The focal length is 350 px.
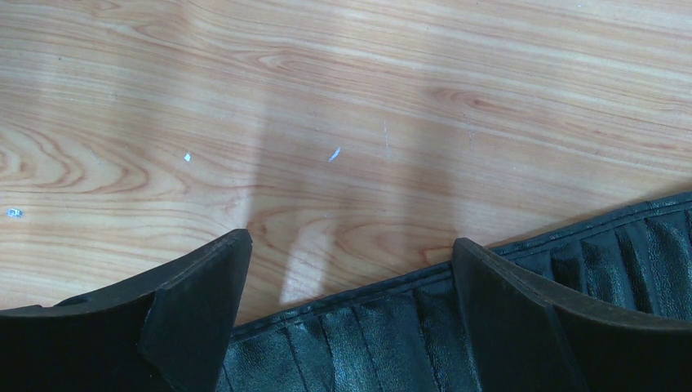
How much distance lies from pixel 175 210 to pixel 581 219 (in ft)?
0.578

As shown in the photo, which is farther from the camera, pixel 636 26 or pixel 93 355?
pixel 636 26

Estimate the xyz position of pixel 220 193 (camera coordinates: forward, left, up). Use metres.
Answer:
(0.153, 0.057, 0.003)

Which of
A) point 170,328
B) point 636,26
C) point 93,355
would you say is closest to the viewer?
point 93,355

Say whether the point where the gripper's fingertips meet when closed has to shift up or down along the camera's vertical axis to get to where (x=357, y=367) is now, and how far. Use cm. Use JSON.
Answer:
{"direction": "down", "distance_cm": 5.5}

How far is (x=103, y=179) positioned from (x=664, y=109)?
242mm

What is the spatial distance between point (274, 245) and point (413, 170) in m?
0.068

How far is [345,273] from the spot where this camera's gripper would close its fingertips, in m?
0.015

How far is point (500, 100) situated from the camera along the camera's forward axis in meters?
0.147

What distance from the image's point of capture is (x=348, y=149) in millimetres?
150

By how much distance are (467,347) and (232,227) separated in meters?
0.115

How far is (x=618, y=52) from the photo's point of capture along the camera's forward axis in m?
0.143

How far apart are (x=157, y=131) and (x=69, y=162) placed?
4.2 cm

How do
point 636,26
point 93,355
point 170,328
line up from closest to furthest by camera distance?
point 93,355, point 170,328, point 636,26

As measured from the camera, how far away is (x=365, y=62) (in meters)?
0.147

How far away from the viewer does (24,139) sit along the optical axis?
0.503ft

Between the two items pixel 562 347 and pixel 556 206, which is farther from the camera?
pixel 556 206

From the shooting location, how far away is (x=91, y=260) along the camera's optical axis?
0.157 meters

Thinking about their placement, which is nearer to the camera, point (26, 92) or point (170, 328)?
point (170, 328)

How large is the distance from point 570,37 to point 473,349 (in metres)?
0.130

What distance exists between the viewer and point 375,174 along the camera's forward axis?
0.151m

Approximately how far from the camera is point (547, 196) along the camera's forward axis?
149mm

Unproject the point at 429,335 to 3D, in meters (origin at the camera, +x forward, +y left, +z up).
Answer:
(0.152, -0.034, -0.059)

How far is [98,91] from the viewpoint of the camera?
0.151m

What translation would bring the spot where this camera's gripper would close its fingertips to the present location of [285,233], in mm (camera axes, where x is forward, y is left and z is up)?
(5, 29, 4)

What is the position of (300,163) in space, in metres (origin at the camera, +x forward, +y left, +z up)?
(0.151, 0.022, 0.015)

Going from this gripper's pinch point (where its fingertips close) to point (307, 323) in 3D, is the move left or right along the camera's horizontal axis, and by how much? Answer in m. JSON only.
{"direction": "left", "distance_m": 0.019}
